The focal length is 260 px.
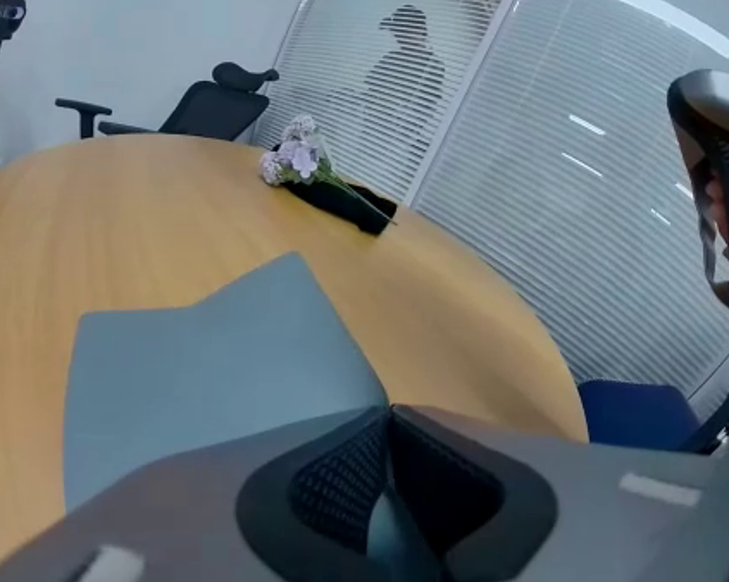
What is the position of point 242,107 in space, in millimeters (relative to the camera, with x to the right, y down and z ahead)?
(-518, -748, 882)

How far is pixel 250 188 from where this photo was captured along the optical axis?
1.359 feet

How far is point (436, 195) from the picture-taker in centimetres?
76.9

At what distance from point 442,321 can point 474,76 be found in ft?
2.546

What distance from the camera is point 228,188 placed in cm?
37.7

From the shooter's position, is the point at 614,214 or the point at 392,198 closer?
the point at 614,214

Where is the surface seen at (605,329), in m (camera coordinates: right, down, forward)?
(0.648, 0.114, 0.533)

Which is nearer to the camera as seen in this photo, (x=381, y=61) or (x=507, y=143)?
(x=507, y=143)

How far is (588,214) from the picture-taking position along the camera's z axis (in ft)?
1.703

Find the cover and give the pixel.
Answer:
[188,377]

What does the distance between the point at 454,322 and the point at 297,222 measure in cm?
26.2

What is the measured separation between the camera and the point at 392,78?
764 millimetres

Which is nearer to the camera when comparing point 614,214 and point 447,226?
point 614,214

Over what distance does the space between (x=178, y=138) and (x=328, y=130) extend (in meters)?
0.644

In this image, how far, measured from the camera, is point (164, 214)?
0.253m

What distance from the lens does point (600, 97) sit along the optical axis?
0.417 m

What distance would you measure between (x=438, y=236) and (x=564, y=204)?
1.181ft

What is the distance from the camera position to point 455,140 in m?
0.690
